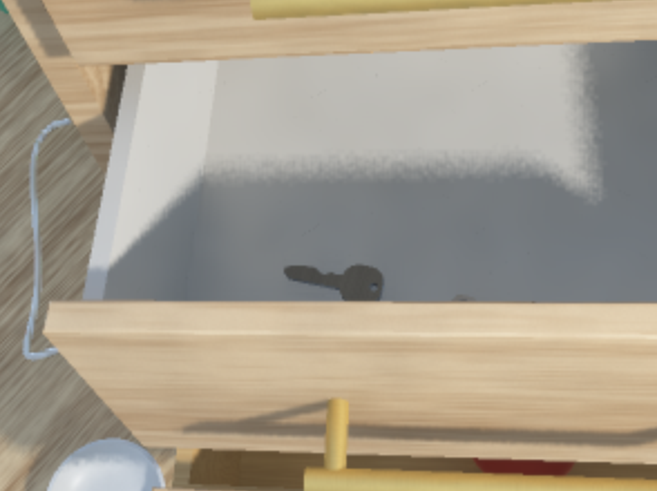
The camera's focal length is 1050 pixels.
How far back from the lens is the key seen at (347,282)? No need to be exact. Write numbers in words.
Four hundred eighty-five millimetres.
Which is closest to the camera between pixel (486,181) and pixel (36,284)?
Pixel (486,181).
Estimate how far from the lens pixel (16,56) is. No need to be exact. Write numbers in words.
Nine hundred ninety-three millimetres.
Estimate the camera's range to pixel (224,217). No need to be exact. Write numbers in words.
Five hundred thirteen millimetres.
